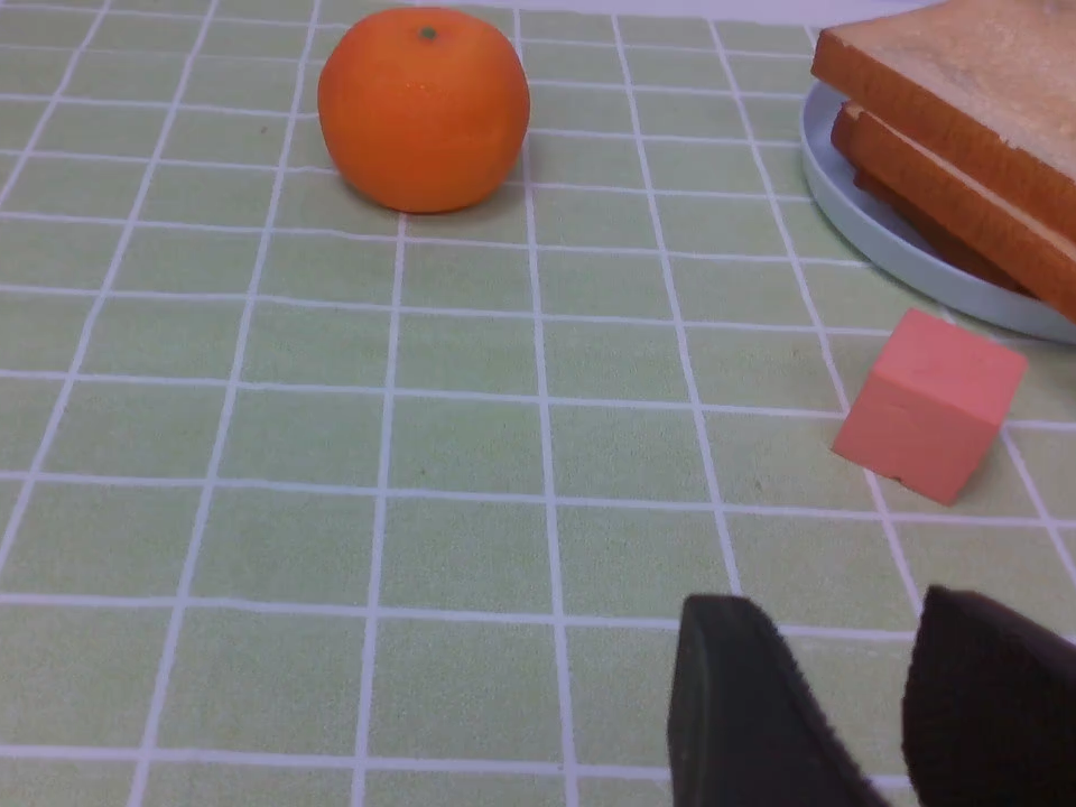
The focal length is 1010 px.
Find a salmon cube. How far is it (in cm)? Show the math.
Location: (931, 407)
Endpoints: (896, 479), (966, 330)
Span in the image = √((966 - 896)² + (479 - 330)²) = 165 px
Actual span ≈ 4.6 cm
Depth = focal length · actual span / span in the image = 1010 · 4.6 / 165 = 28.2 cm
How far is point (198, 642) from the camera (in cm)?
24.0
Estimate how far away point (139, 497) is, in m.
0.269
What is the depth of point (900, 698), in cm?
11.5
